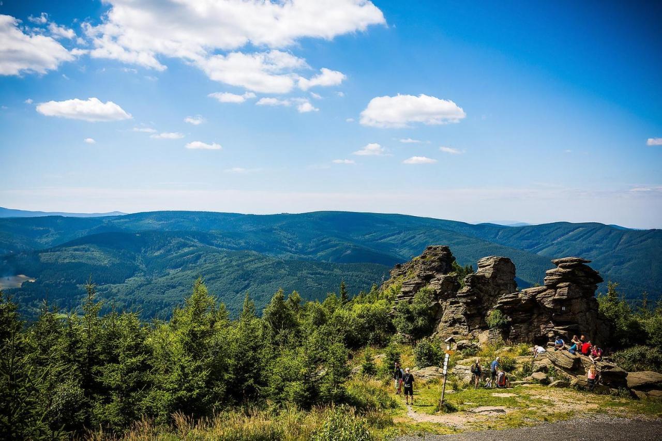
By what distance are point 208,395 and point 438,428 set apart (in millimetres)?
11952

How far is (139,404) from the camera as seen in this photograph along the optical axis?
1608cm

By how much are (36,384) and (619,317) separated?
50626 mm

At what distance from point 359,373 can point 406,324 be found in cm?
1851

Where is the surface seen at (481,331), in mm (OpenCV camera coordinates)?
(18431, 13577, 40125)

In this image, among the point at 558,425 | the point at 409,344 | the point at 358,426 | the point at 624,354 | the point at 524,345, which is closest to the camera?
the point at 358,426

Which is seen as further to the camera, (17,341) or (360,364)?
(360,364)

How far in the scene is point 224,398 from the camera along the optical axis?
20328mm

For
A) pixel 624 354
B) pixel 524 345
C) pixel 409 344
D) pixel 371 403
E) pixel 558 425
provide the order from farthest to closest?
pixel 409 344 → pixel 524 345 → pixel 624 354 → pixel 371 403 → pixel 558 425

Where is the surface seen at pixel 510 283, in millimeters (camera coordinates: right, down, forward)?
(25327, 8819, 46094)

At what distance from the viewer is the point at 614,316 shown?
124 feet

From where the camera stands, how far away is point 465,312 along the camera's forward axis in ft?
138

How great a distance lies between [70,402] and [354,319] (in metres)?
40.6

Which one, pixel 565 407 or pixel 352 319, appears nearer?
pixel 565 407

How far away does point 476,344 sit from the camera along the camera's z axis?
3622 centimetres

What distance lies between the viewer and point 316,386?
18906 mm

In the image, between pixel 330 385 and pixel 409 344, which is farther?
pixel 409 344

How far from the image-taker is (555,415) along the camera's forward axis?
17.1 meters

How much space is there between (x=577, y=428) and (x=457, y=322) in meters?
27.7

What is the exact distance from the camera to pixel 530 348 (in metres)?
32.2

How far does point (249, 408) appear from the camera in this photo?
59.0ft

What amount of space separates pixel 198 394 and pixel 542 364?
967 inches

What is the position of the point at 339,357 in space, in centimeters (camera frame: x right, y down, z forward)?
(52, 839, 2003)
